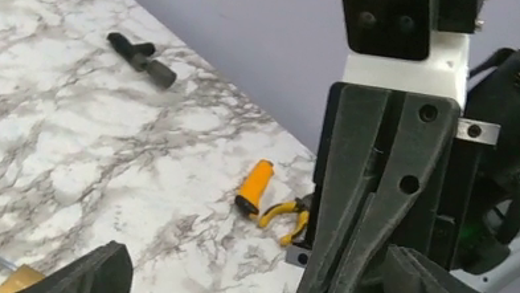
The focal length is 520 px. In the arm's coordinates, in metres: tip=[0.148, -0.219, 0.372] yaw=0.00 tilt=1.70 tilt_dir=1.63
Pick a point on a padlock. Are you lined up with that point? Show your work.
Padlock: pixel (24, 273)
Where the gripper would land if it went straight down: below the picture
Offset right in the picture ≈ -0.086 m
Offset up in the picture ≈ 0.213 m
Picture right, in the arm's axes = (cos(yaw), sin(yaw)) = (cos(0.00), sin(0.00)) = (1.000, 0.000)
Picture up, in the arm's axes = (-sin(yaw), cos(yaw)) = (0.000, 1.000)
Move = offset right × picture right + offset up × picture up = -0.086 × (1.000, 0.000) + 0.213 × (0.000, 1.000) = (-0.086, 0.213) m
Goal = tip + move = (0.148, -0.219) + (-0.086, 0.213) = (0.062, -0.006) m
Distance to move = √((-0.086)² + 0.213²) = 0.230 m
Lined up (within 0.02 m)? 0.230 ≥ 0.02, so no
